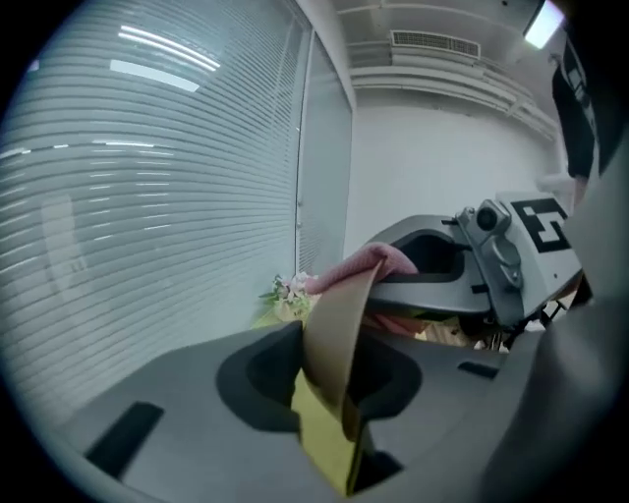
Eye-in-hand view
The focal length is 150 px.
Prompt: Estimate the distance from the camera to the point at 362,265. I need it in mm.
Response: 82 mm

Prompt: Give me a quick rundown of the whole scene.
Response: A fisheye wrist view of an indoor room with a white wall and a ceiling vent. Grey gripper jaws in the foreground hold a thin tan and yellow piece, with something pink and a bunch of flowers just beyond. Another grey gripper-like device is visible at right.

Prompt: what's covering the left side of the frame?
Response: Horizontal window blinds

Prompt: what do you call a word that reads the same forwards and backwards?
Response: It's called a palindrome, like "level".

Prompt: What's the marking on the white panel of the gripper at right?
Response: It's a black square marker with a white pattern inside, like a fiducial tag.

Prompt: Range to the spot at pixel 329,189 (mm)?
Response: 964 mm

Prompt: Is the spot at pixel 366,172 farther from the camera than the spot at pixel 235,192, or is it the other way around?
Response: the spot at pixel 366,172

Prompt: Of the spot at pixel 335,139 and the spot at pixel 229,288, is the latter farther from the camera? True or false?
Response: false

